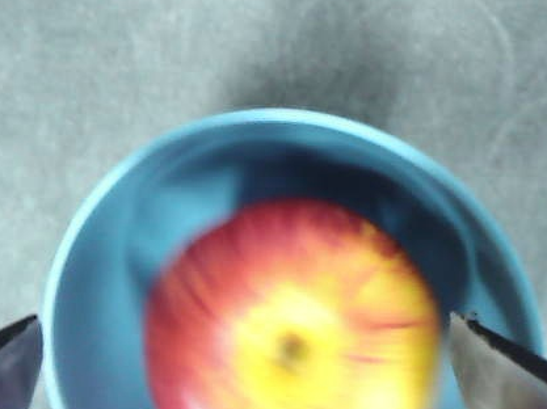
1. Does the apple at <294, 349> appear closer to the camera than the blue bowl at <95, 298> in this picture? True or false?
true
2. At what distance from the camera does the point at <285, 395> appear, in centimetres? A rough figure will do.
13 centimetres
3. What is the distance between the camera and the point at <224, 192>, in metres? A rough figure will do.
0.18 metres
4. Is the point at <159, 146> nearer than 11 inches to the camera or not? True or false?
true
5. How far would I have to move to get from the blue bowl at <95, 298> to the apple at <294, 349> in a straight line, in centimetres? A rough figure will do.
6 centimetres
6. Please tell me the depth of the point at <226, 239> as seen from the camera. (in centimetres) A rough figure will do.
13 centimetres
